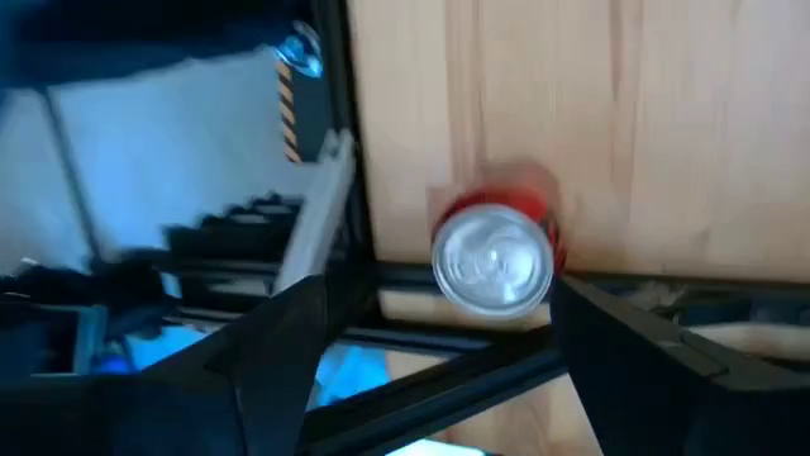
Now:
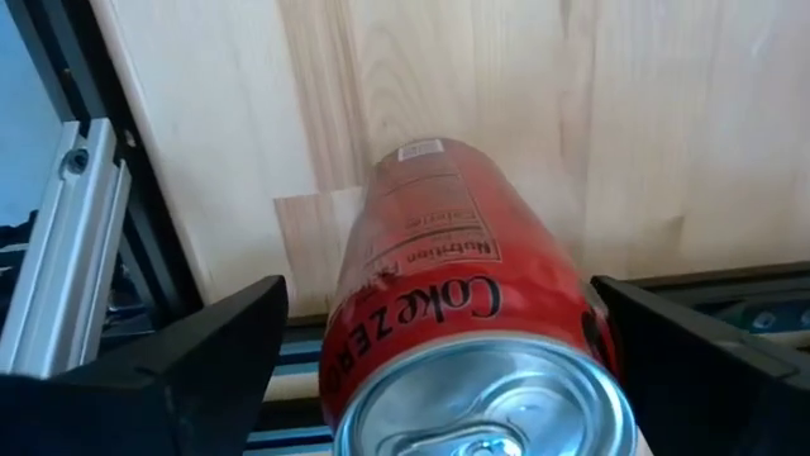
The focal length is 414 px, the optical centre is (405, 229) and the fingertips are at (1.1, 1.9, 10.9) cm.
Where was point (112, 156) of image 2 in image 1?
[349, 153]
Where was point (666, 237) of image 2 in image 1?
[694, 245]
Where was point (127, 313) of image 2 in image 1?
[335, 247]
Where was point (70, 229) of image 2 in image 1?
[327, 188]
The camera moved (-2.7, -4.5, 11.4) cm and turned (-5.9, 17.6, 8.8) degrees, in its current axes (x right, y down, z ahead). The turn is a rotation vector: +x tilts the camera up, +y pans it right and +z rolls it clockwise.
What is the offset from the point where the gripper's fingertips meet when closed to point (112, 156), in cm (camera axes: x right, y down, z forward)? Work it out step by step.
Same point in image 1: (349, 153)
Lens distortion: small
Without the rotation = (349, 153) rotated by (5.9, -17.6, -8.8) degrees = (190, 119)
Parallax in x = 190 − 112 = 78 px
Pixels from centre = 190 − 405 = -215 px
Depth = (focal length × move right − pixels from centre × move ahead) ÷ parallax = (414 × (-2.7) − (-215) × 11.4) ÷ 78 = (-1117.8 − (-2451)) ÷ 78 = 1333.2 ÷ 78 = 17.1 cm
Right of the camera ≈ -12.3 cm
Down from the camera ≈ -3.0 cm
From the fingertips = (right, down, depth) − fingertips = (-12.3, -3.0, 17.1) − (1.1, 1.9, 10.9) = (-13.4, -4.9, 6.2) cm
Between the fingers? no
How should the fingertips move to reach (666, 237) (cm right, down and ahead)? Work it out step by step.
Same point in image 1: (694, 245)
Lens distortion: small
Without the rotation = (694, 245) rotated by (5.9, -17.6, -8.8) degrees = (532, 173)
Parallax in x = 532 − 666 = -134 px
Pixels from centre = 532 − 405 = 127 px
Depth = (focal length × move right − pixels from centre × move ahead) ÷ parallax = (414 × (-2.7) − 127 × 11.4) ÷ (-134) = (-1117.8 − 1447.8) ÷ (-134) = -2565.6 ÷ (-134) = 19.1 cm
Right of the camera = (x − centre x) × depth ÷ focal length = (666 − 405) × 19.1 ÷ 414 = 12.0 cm
Down from the camera = (y − centre y) × depth ÷ focal length = (237 − 229) × 19.1 ÷ 414 = 0.4 cm
From the fingertips = (right, down, depth) − fingertips = (12.0, 0.4, 19.1) − (1.1, 1.9, 10.9) = (10.9, -1.5, 8.2) cm
Between the fingers? no
